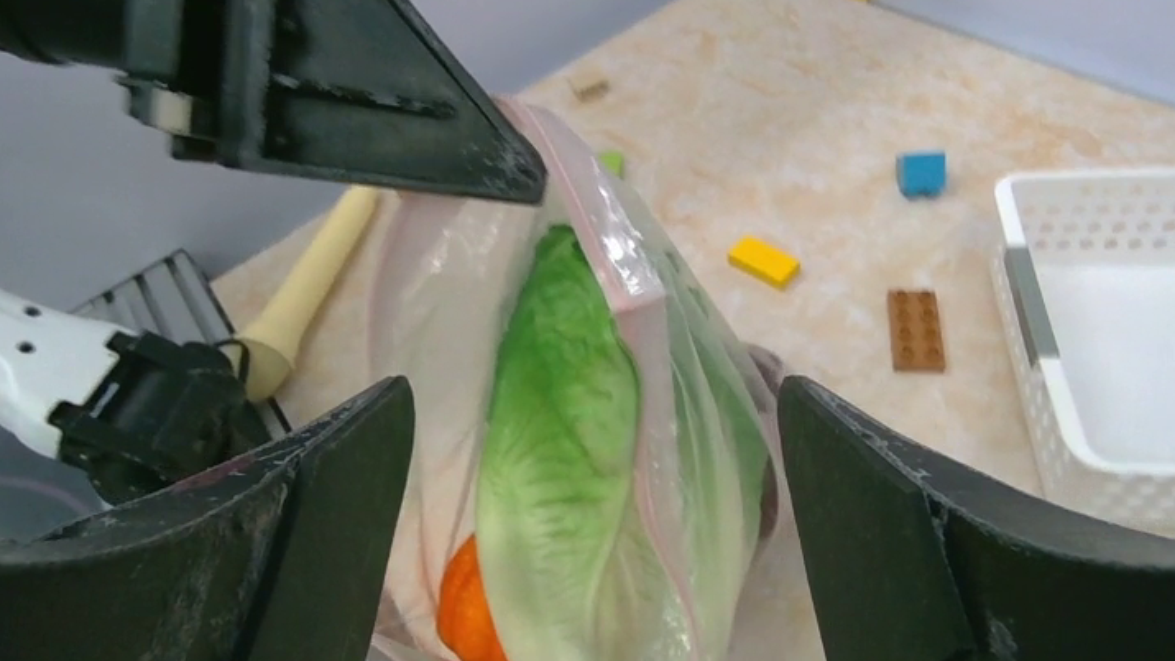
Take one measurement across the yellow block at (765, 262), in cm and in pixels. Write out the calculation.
Real size: about 5.3 cm
Edge pixels: (734, 246), (794, 277)
Size in pixels = sqrt((794 - 734)^2 + (277 - 246)^2) = 68 px
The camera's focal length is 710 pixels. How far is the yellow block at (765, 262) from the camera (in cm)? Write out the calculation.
Distance from the camera = focal length * real size / size in pixels = 710 * 5.3 / 68 = 55.3 cm
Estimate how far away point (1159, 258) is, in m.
0.486
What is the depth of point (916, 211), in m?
0.564
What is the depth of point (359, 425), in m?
0.114
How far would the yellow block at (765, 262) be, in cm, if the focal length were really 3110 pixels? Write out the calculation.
Distance from the camera = focal length * real size / size in pixels = 3110 * 5.3 / 68 = 242.4 cm
